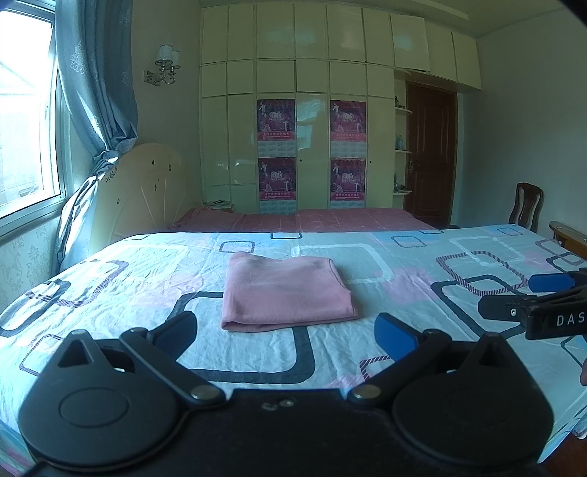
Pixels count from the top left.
Relative to the camera, the dark door @ x=431, y=154 sits at a depth of 3.14 m.
The distance of the pink cloth @ x=286, y=290 from the dark door @ x=431, y=154 is about 3.52 m.
The 3D distance between the spot at pixel x=287, y=193 and the bed @ x=110, y=279 comes to 2.39 m.
The distance of the spot at pixel x=379, y=41 from the spot at pixel x=300, y=63 is about 0.94 m.
Measured from the camera, the bed @ x=110, y=279 is 0.57 m away.
Along the camera's viewing axis, the spot at pixel x=437, y=284 is 0.58 m out.
The spot at pixel x=437, y=284 and the spot at pixel x=129, y=345 sit about 0.66 m from each other.
The pink cloth @ x=286, y=290 and the spot at pixel x=379, y=41 differ in depth, and the closer of them is the pink cloth @ x=286, y=290.
